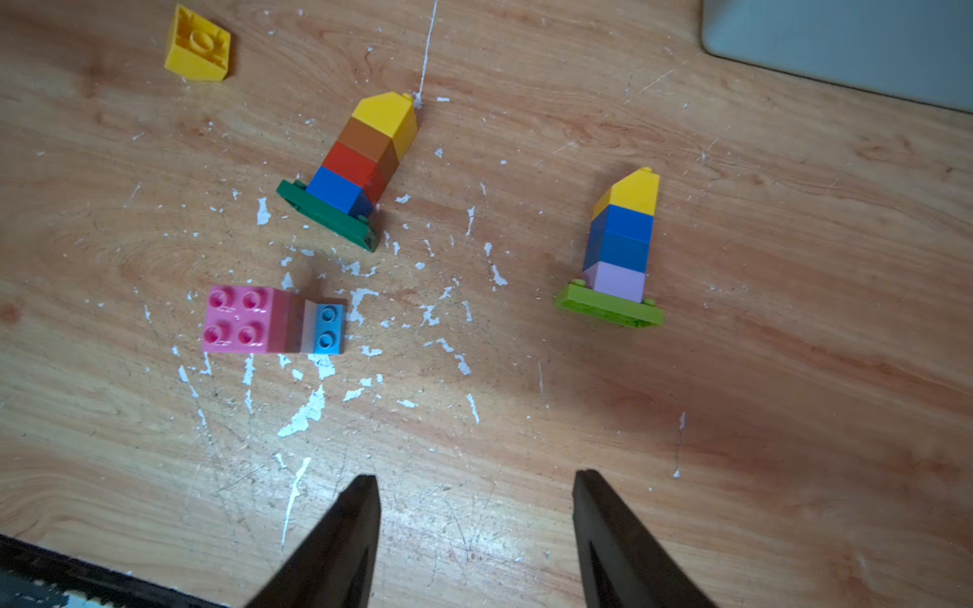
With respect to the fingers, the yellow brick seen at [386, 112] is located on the left.
